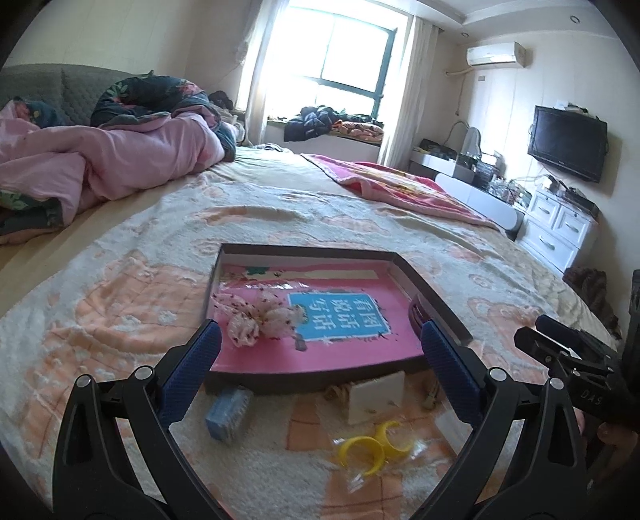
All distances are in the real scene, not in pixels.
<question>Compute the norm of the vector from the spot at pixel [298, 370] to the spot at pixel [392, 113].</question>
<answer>309.4 cm</answer>
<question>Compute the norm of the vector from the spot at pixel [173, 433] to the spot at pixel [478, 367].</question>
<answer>21.0 cm</answer>
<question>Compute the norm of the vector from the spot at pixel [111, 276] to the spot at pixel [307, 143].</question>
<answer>270.5 cm</answer>
